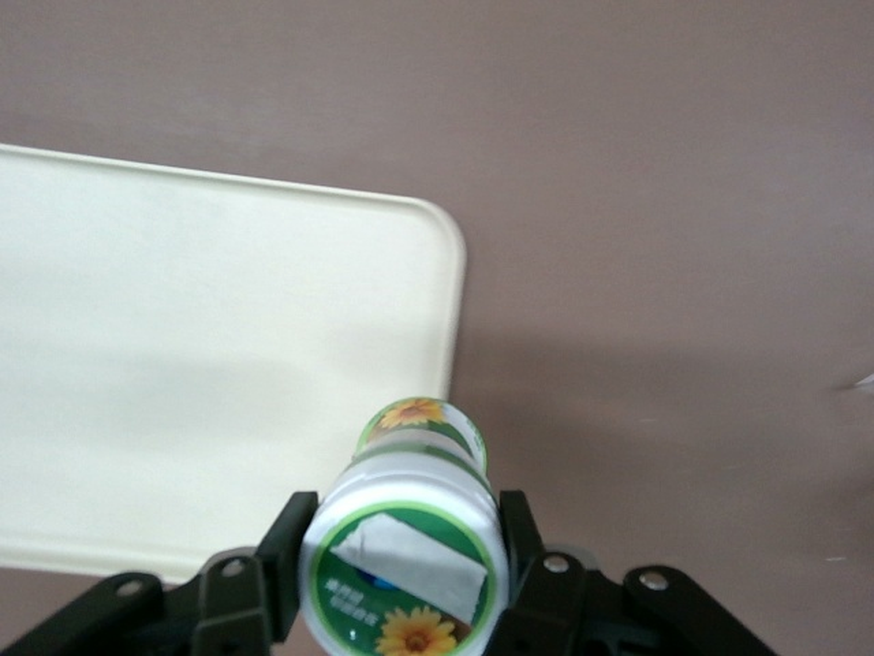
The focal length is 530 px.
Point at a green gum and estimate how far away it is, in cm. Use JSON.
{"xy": [403, 540], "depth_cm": 12.7}
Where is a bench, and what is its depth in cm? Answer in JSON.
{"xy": [656, 207], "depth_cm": 32.2}
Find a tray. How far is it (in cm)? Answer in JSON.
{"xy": [206, 356], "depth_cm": 33.1}
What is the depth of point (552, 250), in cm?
32.6
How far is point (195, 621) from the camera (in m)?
0.09
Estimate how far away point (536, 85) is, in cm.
30.8
